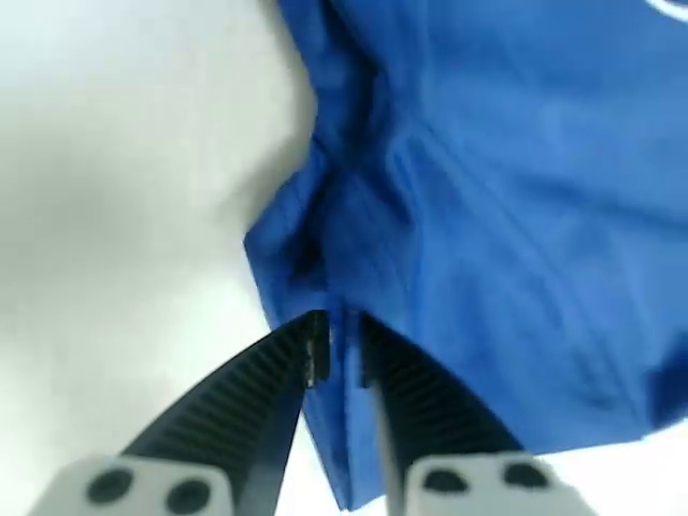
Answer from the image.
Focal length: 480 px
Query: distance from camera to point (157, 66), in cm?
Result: Roughly 13.8 cm from the viewpoint.
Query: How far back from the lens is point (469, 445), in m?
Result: I'd say 0.086 m.
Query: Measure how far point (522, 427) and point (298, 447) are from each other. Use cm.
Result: It comes to 7.9 cm.
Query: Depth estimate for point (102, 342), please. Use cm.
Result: It's about 15.6 cm away.
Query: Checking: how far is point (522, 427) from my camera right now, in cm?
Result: Roughly 17.0 cm.
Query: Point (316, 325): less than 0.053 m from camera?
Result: no
